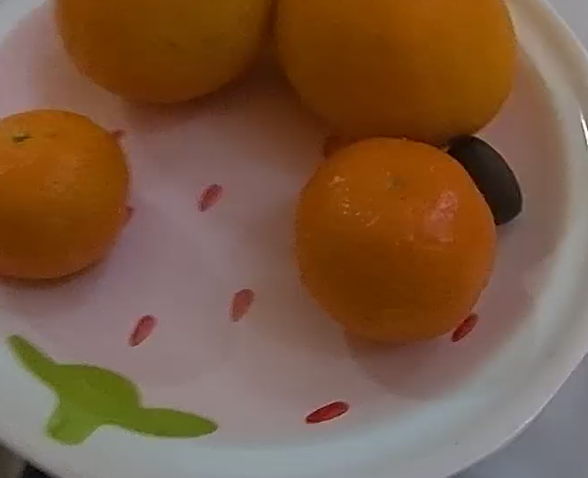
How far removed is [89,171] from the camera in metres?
0.119

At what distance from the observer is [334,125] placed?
0.136 metres

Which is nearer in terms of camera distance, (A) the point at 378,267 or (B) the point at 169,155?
(A) the point at 378,267

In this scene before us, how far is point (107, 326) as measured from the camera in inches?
5.05

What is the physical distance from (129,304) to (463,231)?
0.269ft

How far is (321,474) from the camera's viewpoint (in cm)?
9.5

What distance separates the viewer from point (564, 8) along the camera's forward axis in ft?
0.523

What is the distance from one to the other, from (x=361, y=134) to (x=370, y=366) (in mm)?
55

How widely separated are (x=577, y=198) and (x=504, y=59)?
3.8 centimetres

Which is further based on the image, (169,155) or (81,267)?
(169,155)

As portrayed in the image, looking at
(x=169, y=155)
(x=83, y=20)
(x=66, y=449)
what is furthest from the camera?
(x=169, y=155)

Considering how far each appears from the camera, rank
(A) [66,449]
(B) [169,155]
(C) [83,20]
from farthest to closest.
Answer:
(B) [169,155], (C) [83,20], (A) [66,449]

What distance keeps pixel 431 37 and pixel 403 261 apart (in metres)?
0.050

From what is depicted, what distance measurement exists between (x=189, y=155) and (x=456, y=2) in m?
0.084

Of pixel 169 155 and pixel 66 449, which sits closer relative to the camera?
pixel 66 449

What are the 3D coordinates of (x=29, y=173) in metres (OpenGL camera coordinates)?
(-0.058, 0.016, -0.112)

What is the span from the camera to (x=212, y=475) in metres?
0.095

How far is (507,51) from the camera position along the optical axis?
123 mm

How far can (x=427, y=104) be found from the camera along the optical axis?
0.120 m

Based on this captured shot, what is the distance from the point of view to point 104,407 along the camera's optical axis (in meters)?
0.108

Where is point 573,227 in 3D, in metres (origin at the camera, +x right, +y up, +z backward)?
(0.069, 0.005, -0.122)

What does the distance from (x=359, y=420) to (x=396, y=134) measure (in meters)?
0.065

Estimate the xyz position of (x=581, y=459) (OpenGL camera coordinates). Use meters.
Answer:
(0.072, -0.048, -0.111)
